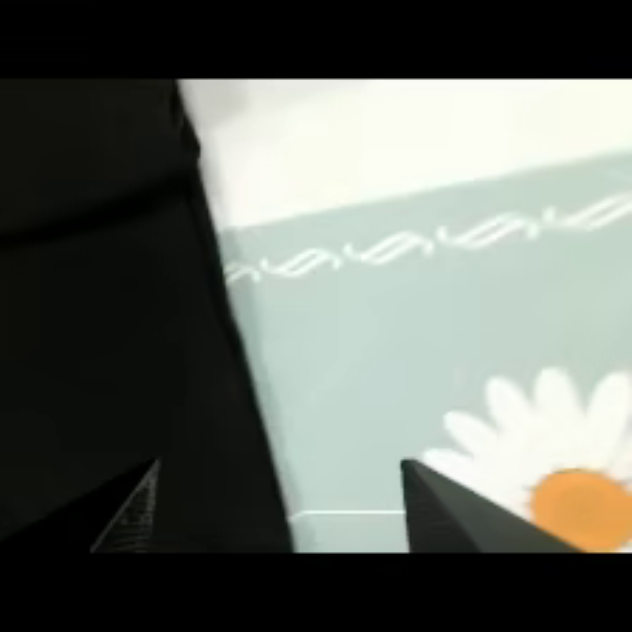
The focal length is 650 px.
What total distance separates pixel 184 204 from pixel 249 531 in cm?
15.8

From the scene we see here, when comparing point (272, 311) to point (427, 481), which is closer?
point (427, 481)

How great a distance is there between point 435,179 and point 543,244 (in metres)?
0.044

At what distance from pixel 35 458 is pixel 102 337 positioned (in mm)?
89

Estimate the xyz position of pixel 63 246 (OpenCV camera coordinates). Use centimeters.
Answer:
(-9.3, -4.6, 28.5)

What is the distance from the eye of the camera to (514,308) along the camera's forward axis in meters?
0.238

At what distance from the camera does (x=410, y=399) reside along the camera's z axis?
26.5cm

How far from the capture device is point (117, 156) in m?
0.259

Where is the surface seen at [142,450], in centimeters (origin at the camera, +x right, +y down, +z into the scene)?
(-6.4, 4.8, 31.3)

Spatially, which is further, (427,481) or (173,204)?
(173,204)

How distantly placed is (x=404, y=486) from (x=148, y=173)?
0.513 feet

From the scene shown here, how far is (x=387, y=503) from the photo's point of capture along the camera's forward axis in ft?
0.953

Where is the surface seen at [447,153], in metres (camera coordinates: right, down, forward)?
(0.062, -0.070, 0.230)

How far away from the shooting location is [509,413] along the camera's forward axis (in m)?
0.250

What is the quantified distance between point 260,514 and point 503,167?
185 millimetres

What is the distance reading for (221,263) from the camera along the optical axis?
0.904 feet

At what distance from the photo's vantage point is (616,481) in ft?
0.783

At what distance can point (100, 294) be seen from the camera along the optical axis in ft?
0.943

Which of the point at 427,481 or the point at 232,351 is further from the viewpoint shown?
the point at 232,351

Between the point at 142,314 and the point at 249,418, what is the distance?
0.066 m

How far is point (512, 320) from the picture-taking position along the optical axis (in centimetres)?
23.9
